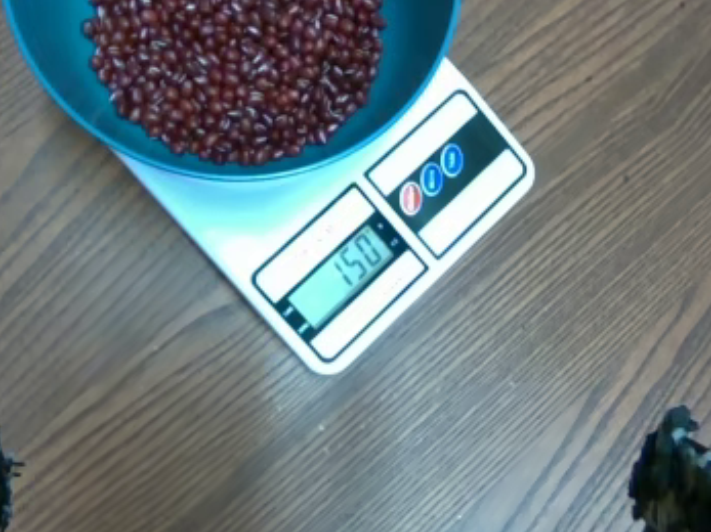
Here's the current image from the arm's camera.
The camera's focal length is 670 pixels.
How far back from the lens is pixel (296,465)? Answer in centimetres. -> 32.0
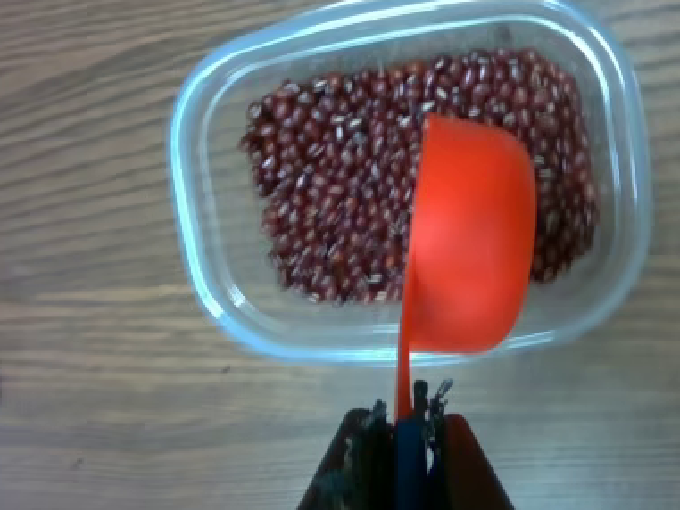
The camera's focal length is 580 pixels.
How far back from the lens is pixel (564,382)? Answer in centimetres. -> 25.1
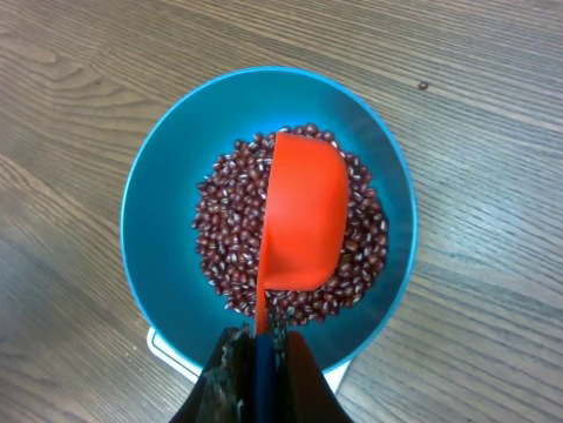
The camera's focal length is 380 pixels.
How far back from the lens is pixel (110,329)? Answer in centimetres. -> 34.5
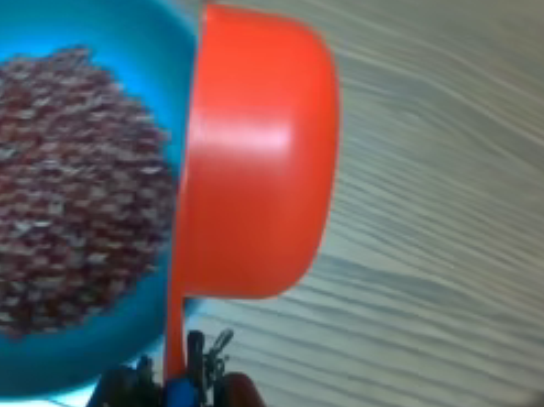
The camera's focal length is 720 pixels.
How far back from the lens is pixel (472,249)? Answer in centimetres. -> 39.5
